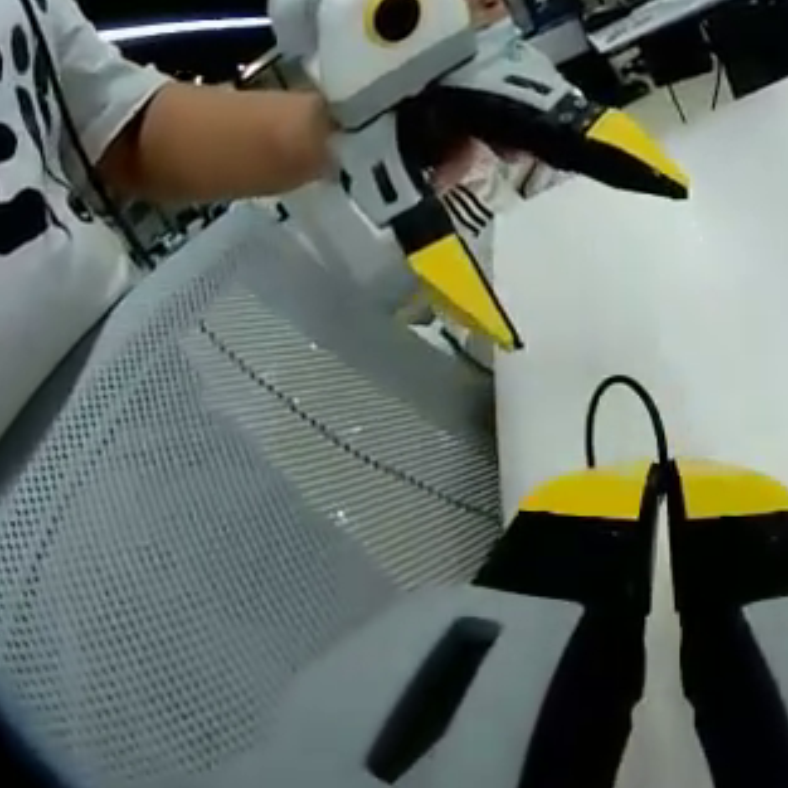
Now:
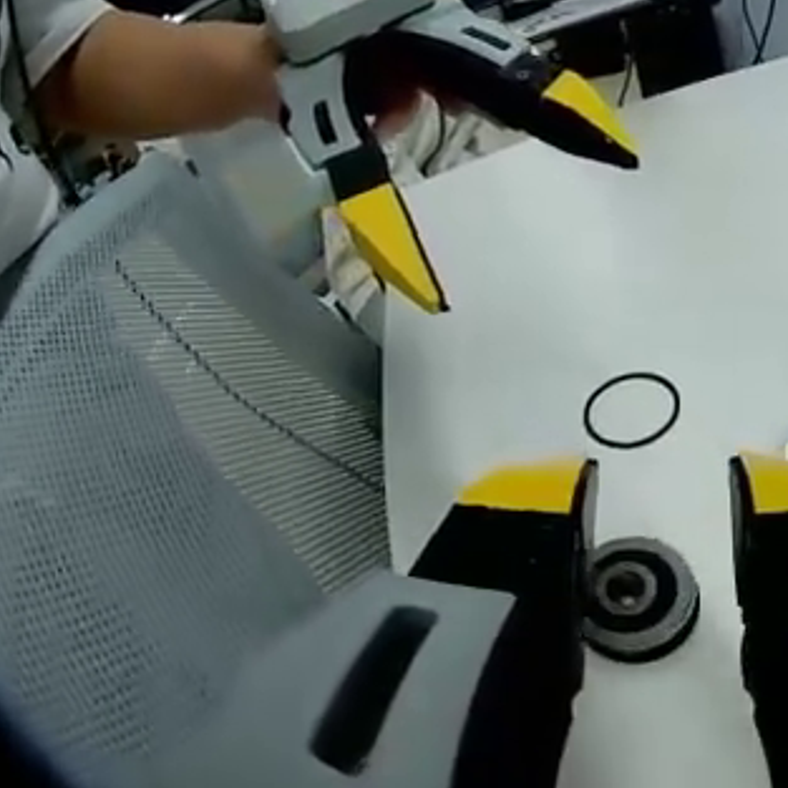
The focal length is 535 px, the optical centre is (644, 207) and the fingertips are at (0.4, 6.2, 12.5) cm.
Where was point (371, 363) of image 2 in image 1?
[481, 393]
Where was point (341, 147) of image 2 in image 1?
[402, 205]
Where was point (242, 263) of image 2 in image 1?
[336, 307]
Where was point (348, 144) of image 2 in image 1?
[409, 201]
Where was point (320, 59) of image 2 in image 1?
[371, 122]
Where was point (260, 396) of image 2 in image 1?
[363, 439]
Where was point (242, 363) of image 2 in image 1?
[342, 407]
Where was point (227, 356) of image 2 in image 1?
[325, 400]
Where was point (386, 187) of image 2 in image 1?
[451, 238]
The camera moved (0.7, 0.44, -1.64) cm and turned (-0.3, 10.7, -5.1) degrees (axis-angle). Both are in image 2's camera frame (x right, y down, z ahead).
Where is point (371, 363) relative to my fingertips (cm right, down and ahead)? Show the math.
In image 1: (481, 393)
Lens distortion: too large to triangulate
Depth by eye ≈ 29.7 cm
Right of the camera ≈ -17.3 cm
Down from the camera ≈ 9.9 cm
From the fingertips = (right, down, depth) − fingertips = (-17.3, 9.9, 29.7) − (0.4, 6.2, 12.5) = (-17.7, 3.7, 17.2) cm
Between the fingers? no
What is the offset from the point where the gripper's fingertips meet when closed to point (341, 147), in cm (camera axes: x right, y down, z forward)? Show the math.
In image 1: (402, 205)
Lens distortion: too large to triangulate
Depth by eye ≈ 17.4 cm
Right of the camera ≈ -11.2 cm
Down from the camera ≈ -2.2 cm
From the fingertips = (right, down, depth) − fingertips = (-11.2, -2.2, 17.4) − (0.4, 6.2, 12.5) = (-11.6, -8.4, 4.9) cm
Between the fingers? no
